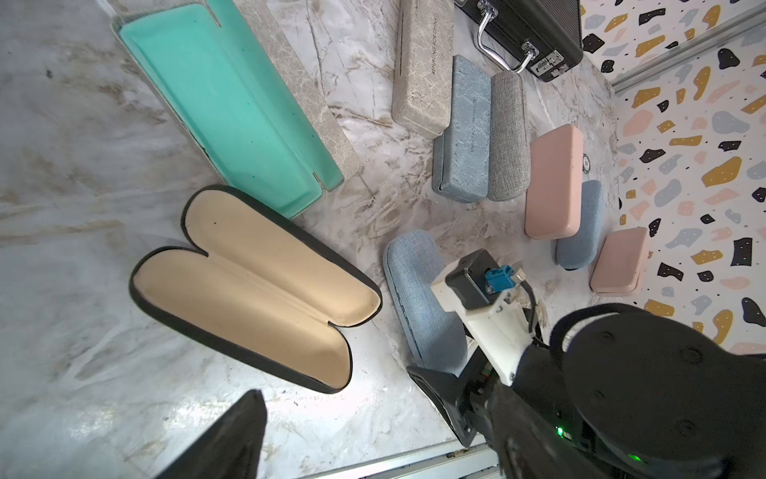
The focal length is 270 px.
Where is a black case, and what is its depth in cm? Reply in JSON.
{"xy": [543, 22], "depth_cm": 39.2}
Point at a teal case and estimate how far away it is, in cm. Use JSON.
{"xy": [200, 55], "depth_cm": 20.8}
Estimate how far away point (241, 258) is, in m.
0.212
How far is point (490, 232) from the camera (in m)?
0.382
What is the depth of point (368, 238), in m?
0.278
